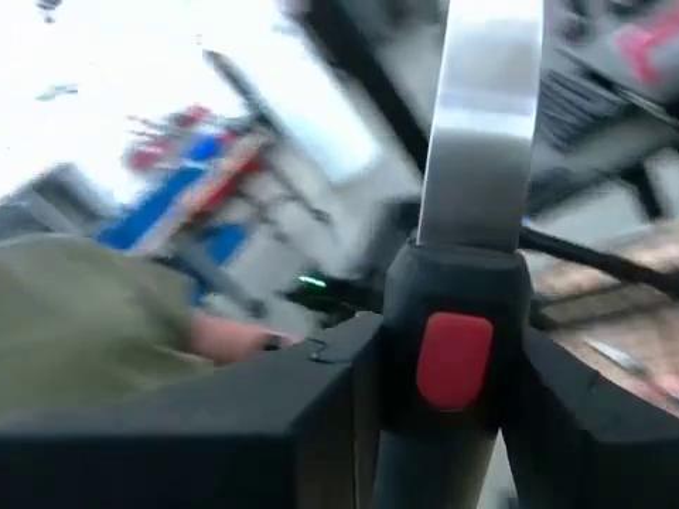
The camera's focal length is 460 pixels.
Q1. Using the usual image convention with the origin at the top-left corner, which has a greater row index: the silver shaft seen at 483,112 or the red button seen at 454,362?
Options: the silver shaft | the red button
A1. the red button

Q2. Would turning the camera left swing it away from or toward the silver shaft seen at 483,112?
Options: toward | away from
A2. away from

